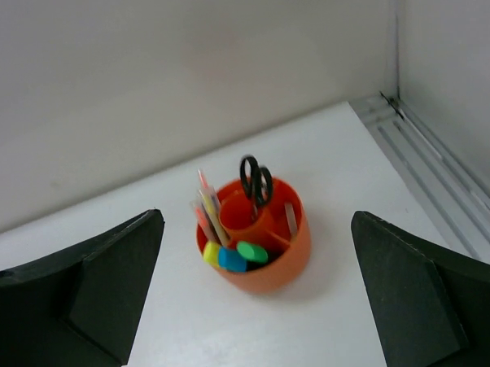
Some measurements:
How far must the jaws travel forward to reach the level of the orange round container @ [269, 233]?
Approximately 5.0 inches.

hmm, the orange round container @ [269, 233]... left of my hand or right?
Right.

